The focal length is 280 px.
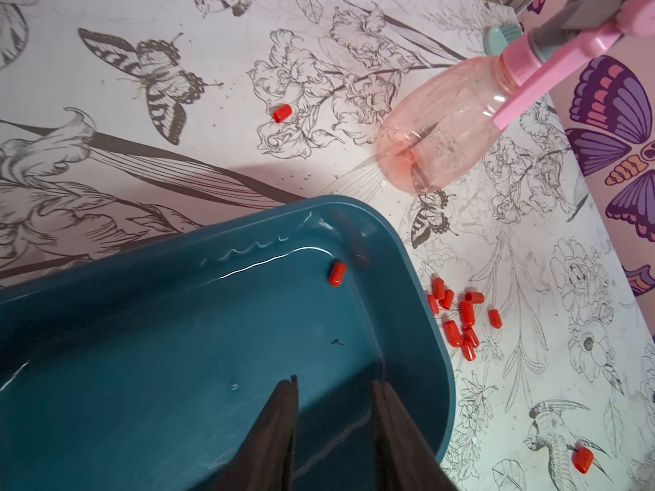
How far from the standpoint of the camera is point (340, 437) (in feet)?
0.67

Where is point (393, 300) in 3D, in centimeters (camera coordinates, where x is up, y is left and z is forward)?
(-3.8, -4.9, 20.5)

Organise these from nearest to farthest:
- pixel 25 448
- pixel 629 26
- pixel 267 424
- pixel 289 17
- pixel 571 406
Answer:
pixel 267 424 → pixel 629 26 → pixel 25 448 → pixel 289 17 → pixel 571 406

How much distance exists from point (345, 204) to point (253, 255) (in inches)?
3.03

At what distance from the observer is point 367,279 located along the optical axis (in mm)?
224

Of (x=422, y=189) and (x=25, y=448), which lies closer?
(x=25, y=448)

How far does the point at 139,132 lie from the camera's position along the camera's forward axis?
0.660 ft

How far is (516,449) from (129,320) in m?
0.35

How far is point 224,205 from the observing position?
8.39 inches

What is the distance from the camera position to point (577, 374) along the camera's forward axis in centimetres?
32.6

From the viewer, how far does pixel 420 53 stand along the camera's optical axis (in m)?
0.35

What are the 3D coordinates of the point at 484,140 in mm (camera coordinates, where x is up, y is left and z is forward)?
(71, -113, 194)

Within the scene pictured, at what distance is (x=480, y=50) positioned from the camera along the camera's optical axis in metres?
0.40

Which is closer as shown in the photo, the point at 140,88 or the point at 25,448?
the point at 25,448

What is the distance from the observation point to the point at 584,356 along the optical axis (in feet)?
1.11

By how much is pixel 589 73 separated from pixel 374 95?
0.41 metres

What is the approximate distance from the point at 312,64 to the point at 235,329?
24.3cm

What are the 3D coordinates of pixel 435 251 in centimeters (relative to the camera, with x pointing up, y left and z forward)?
(-0.6, -11.2, 28.3)

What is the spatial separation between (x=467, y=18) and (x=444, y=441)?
51.9 centimetres

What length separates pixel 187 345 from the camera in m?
0.18

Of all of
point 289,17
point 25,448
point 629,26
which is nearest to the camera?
point 629,26

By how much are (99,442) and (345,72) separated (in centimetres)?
33.6
